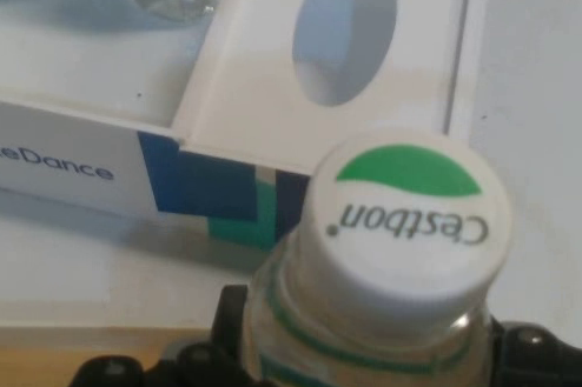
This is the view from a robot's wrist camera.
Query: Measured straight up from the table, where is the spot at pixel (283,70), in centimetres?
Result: Its height is 7.0 cm.
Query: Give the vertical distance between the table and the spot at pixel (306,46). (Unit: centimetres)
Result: It's 6.8 cm up.
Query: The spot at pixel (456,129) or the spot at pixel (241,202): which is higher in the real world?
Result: The spot at pixel (456,129) is higher.
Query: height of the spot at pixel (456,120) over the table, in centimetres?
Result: Its height is 7.3 cm.
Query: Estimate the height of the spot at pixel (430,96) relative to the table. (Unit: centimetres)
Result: It's 7.1 cm up.
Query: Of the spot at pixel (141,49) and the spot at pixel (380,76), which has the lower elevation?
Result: It's the spot at pixel (141,49).
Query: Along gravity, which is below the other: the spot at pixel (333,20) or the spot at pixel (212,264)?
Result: The spot at pixel (212,264) is lower.
